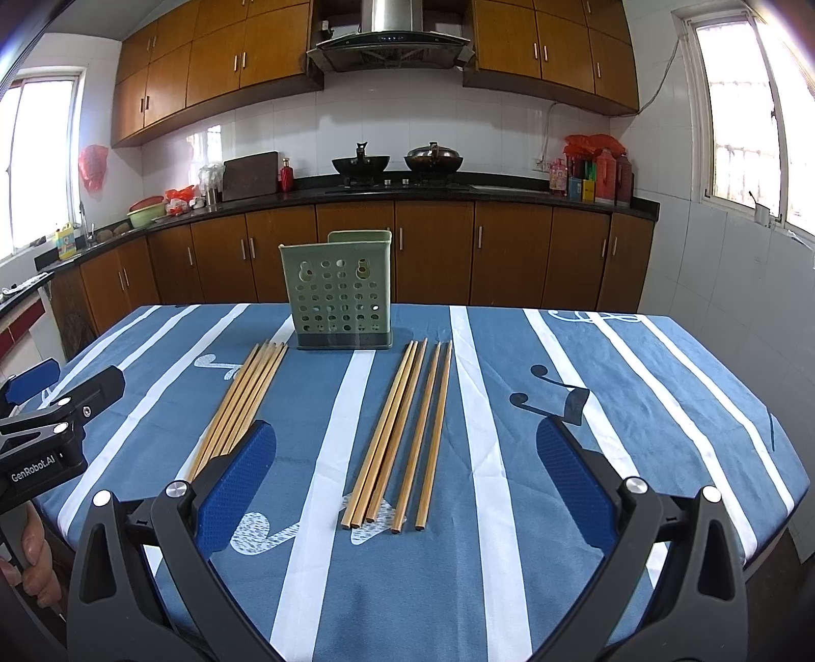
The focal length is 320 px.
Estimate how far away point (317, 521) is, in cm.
19.8
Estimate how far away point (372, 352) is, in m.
0.41
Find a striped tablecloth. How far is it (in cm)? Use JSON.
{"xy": [637, 407], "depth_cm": 29.5}
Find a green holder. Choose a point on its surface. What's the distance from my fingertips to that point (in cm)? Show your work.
Where the fingertips would meet: at (409, 417), depth ≈ 12.9 cm
Green holder: at (338, 293), depth ≈ 37.8 cm
Forward = object depth − fingertip depth = 37.8 − 12.9 = 24.9 cm
Right of the fingertips ≈ -8.5 cm
Down from the fingertips ≈ -8.3 cm
Total distance = √(forward² + right² + down²) = √(24.9² + (-8.5)² + (-8.3)²) = 27.6 cm
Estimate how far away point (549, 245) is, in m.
1.49
